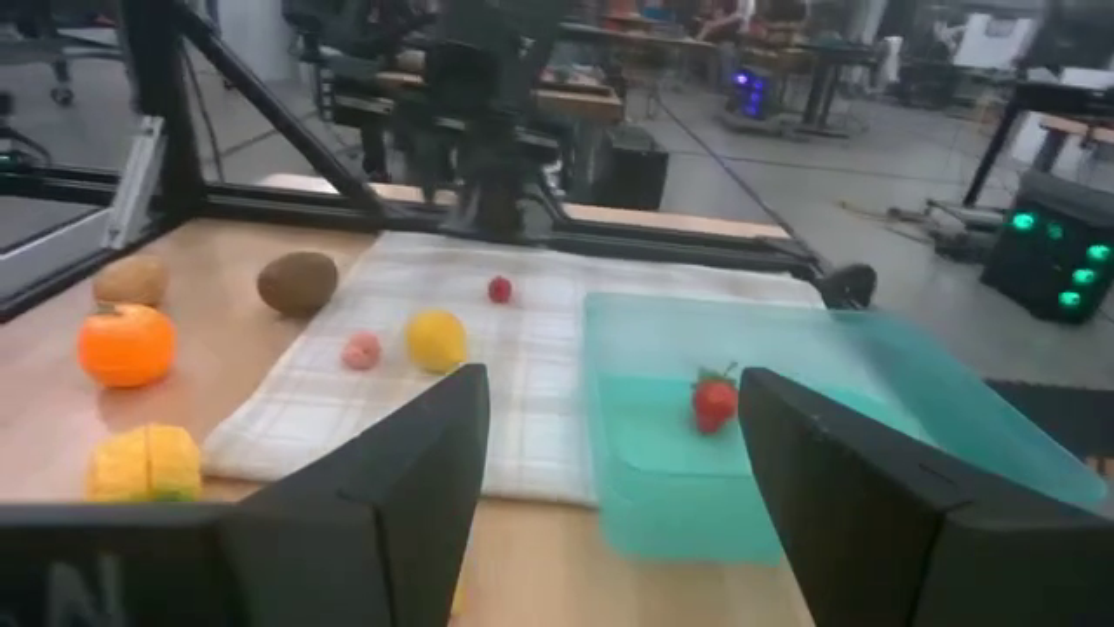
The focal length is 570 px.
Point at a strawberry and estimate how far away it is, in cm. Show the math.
Position in the image: (714, 389)
Edge pixels: (712, 371), (716, 430)
Span in the image = sqrt((716 - 712)**2 + (430 - 371)**2) = 59 px
Real span ~ 4.1 cm
Depth = focal length * real span / span in the image = 570 * 4.1 / 59 = 39.6 cm
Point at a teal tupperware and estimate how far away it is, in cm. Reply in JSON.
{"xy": [683, 511], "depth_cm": 27.2}
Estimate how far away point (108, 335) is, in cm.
35.7
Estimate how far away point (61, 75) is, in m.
3.784
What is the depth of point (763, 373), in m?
0.101
